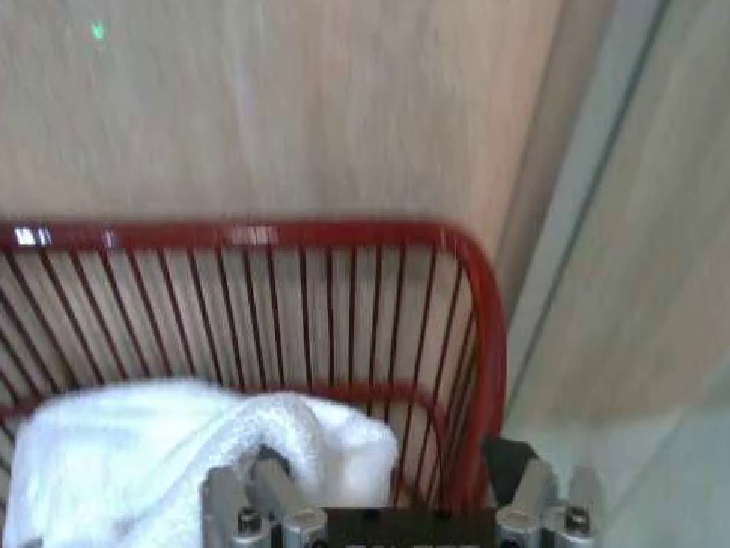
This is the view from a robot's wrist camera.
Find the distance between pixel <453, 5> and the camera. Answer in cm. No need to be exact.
The depth is 25 centimeters.
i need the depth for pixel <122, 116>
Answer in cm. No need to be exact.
Close to 27 centimeters.
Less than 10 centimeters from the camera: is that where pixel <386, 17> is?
No.
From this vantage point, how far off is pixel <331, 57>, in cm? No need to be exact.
The depth is 26 centimeters.
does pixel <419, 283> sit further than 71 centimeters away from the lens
No.
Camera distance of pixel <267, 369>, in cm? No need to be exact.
The camera is 39 centimeters from pixel <267, 369>.
